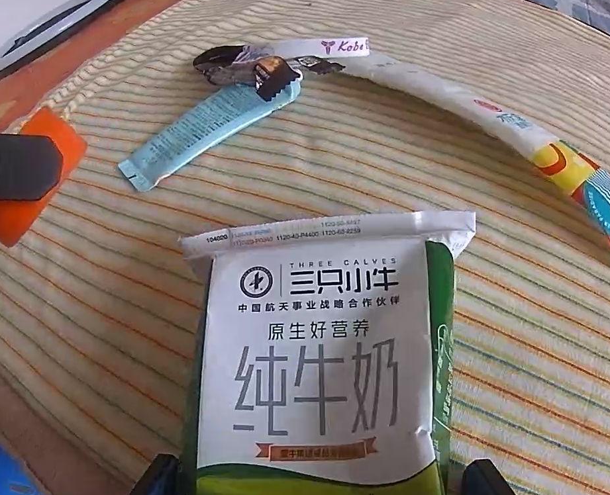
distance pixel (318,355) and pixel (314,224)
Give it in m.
Around 0.041m.

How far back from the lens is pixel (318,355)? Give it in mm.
Approximately 96mm.

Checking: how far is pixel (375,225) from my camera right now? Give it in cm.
Maybe 11.6cm.

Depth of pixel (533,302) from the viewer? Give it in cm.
Maybe 13.1cm.

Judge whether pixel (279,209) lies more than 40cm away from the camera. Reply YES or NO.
NO

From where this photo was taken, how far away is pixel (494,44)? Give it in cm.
Around 26.0cm.

